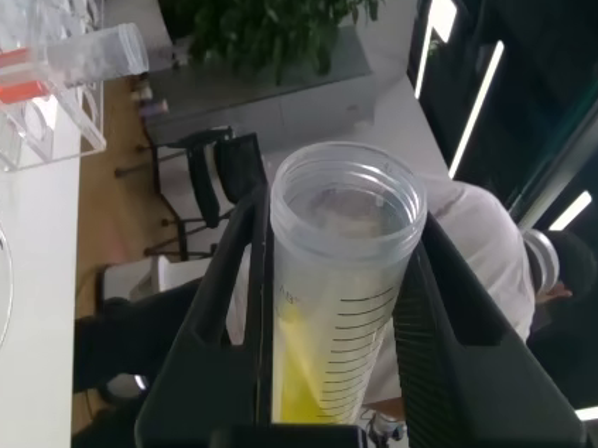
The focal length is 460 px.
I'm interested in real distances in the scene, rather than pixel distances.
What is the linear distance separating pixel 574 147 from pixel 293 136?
223.2cm

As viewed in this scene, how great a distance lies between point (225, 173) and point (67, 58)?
2708 mm

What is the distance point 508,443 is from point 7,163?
35.1 centimetres

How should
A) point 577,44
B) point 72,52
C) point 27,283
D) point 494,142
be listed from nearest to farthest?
1. point 72,52
2. point 27,283
3. point 577,44
4. point 494,142

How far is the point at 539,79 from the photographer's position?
407.1 cm

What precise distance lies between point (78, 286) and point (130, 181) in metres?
1.043

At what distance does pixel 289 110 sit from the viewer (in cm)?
344.2

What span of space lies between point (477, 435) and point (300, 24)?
3.016 metres

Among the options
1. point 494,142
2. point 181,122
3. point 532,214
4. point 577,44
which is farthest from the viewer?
point 494,142

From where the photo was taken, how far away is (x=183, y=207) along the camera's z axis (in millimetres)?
3482

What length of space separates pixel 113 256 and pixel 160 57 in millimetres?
1777

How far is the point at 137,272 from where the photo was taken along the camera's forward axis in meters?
1.987

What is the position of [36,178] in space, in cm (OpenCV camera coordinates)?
(-21.1, -3.6, 36.4)

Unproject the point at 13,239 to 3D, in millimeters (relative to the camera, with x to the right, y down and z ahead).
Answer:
(-200, 11, 317)

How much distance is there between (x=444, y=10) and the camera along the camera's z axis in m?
5.129

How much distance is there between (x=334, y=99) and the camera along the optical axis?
344.4 centimetres

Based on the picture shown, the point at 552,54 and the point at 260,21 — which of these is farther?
the point at 552,54

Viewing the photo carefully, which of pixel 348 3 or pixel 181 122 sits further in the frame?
pixel 181 122

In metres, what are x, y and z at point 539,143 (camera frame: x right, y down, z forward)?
(2.200, -0.737, 4.210)

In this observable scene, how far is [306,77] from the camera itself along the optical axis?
129.80 inches

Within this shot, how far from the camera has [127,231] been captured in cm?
249.5

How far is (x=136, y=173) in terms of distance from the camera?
2869mm

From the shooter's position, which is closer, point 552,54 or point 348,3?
point 348,3
